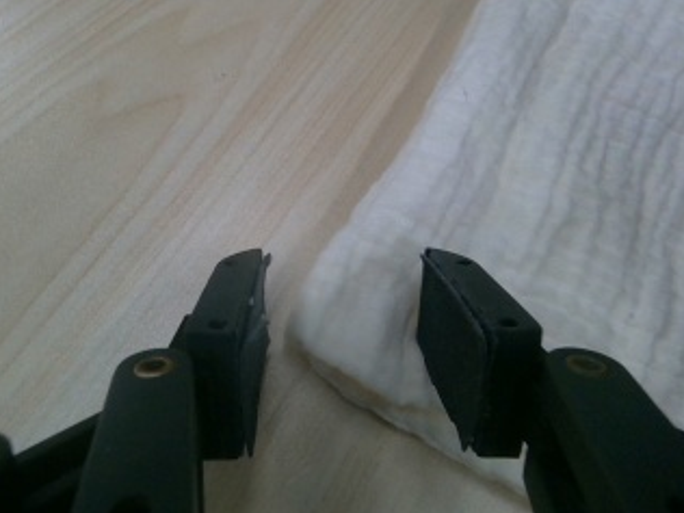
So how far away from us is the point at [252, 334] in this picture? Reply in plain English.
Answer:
The point at [252, 334] lies at roughly 8.1 centimetres from the camera.
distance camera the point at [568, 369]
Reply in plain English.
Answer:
The depth of the point at [568, 369] is 7.0 centimetres.
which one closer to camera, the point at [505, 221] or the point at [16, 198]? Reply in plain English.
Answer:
Of the point at [505, 221] and the point at [16, 198], the lower depth value goes to the point at [16, 198].
